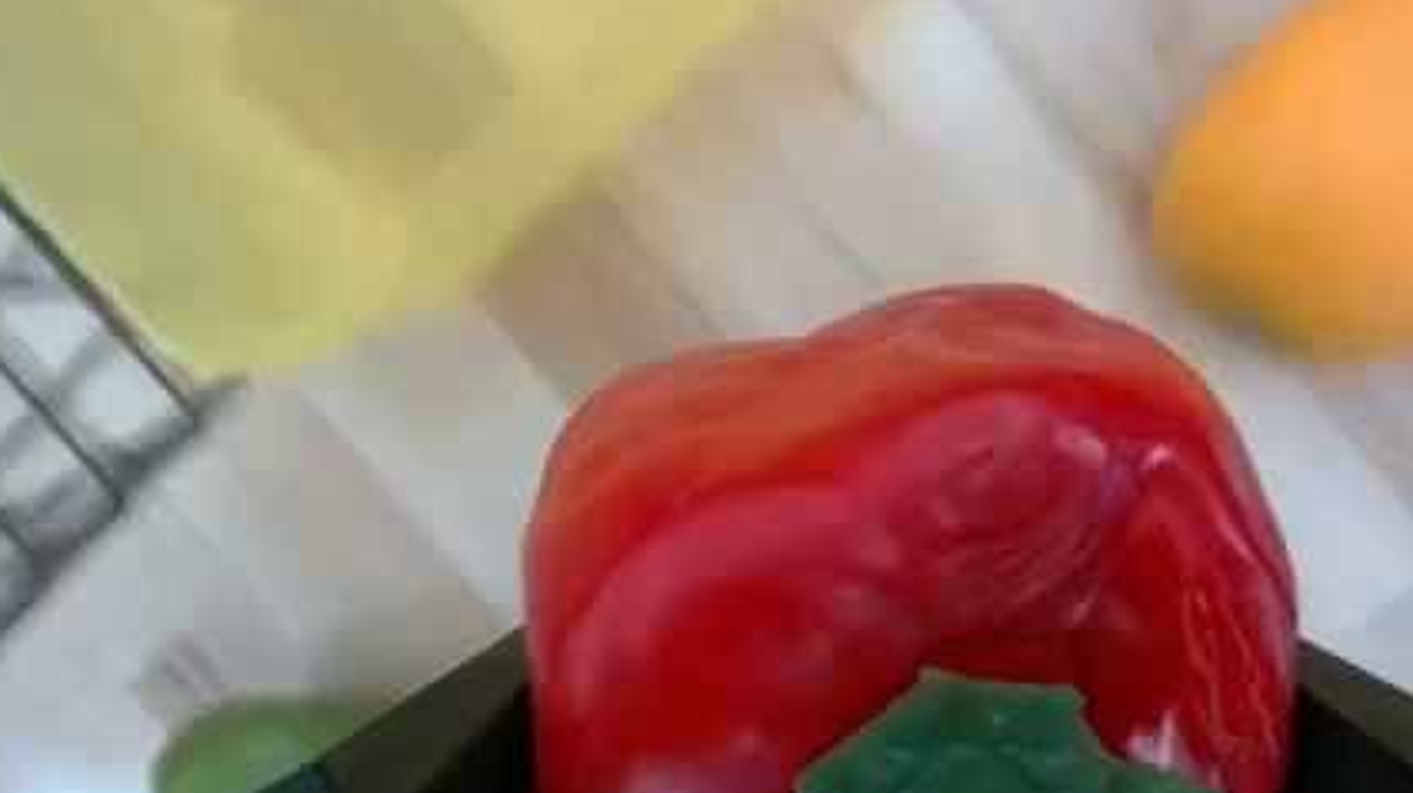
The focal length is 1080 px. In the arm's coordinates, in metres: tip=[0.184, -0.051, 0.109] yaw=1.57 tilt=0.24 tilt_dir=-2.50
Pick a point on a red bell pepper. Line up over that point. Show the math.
Red bell pepper: at (914, 684)
Going straight down, the gripper lands at: (889, 672)
Error right in the picture: about 0.004 m
Error up in the picture: about 0.010 m
Picture right, in the arm's axes = (cos(yaw), sin(yaw)) = (cos(1.57), sin(1.57)) = (0.001, 1.000)
Picture up, in the arm's axes = (-sin(yaw), cos(yaw)) = (-1.000, 0.001)
Move = error right * picture right + error up * picture up = 0.004 * (0.001, 1.000) + 0.010 * (-1.000, 0.001) = (-0.010, 0.004) m
New position = tip + move = (0.184, -0.051) + (-0.010, 0.004) = (0.174, -0.047) m
Distance to move = sqrt((-0.010)^2 + 0.004^2) = 0.011 m
Lined up to begin with (within 0.02 m)? 0.011 < 0.02, so yes
